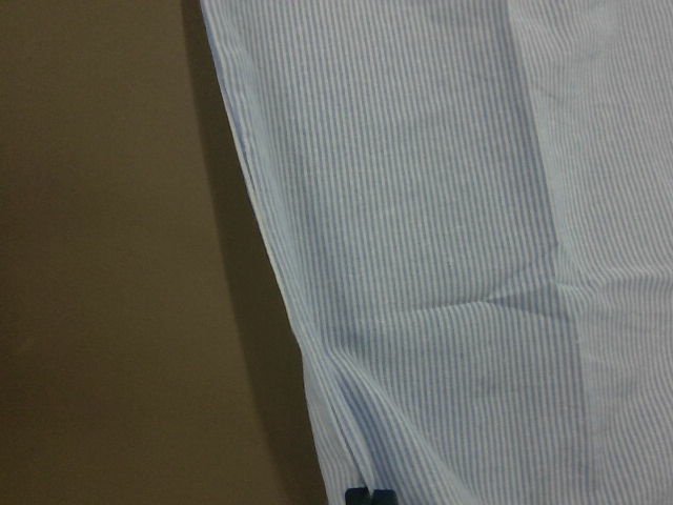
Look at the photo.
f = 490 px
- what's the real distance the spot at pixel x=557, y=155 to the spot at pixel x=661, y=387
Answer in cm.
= 10.8
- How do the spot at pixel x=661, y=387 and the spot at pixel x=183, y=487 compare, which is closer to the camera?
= spot at pixel x=183, y=487
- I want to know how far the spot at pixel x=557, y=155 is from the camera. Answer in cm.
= 21.3
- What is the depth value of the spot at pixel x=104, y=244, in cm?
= 18.4
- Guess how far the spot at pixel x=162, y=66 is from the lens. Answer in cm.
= 19.8
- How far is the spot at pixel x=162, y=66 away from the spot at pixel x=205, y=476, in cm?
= 15.9
